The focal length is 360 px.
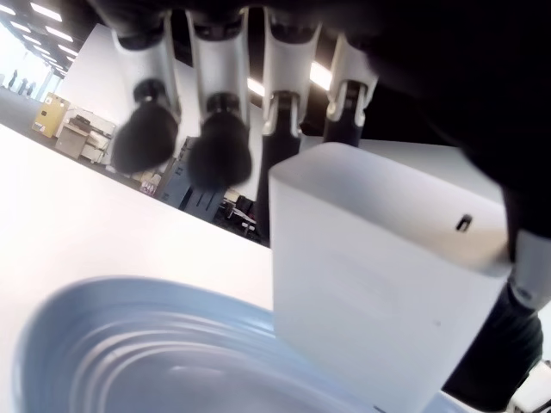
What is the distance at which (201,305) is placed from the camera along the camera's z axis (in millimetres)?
164

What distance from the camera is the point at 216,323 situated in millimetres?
170

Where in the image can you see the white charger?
(379, 284)

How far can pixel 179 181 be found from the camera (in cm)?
498.8
